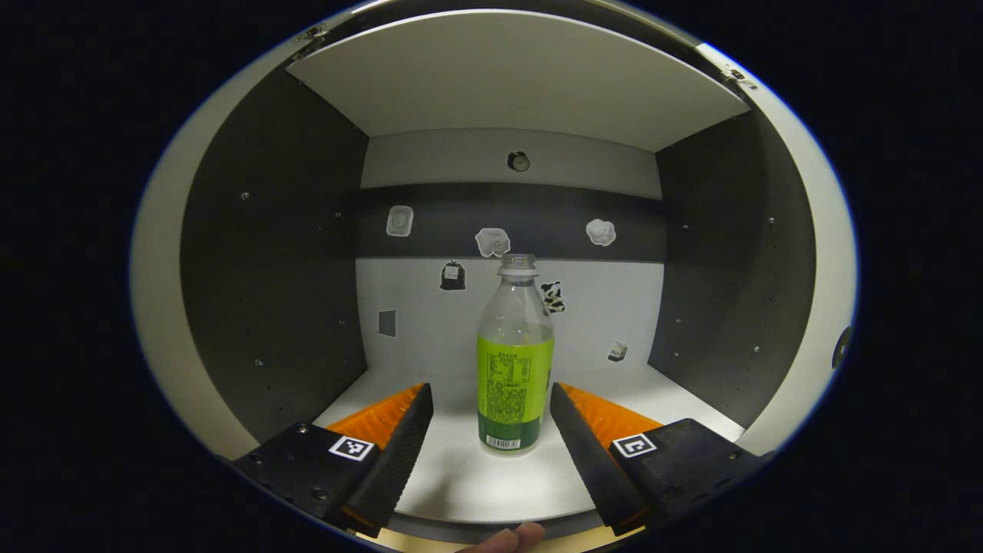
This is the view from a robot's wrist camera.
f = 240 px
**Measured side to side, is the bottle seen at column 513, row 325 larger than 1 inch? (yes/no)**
yes

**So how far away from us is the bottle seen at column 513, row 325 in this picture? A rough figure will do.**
The bottle seen at column 513, row 325 appears at a camera distance of 16 centimeters.

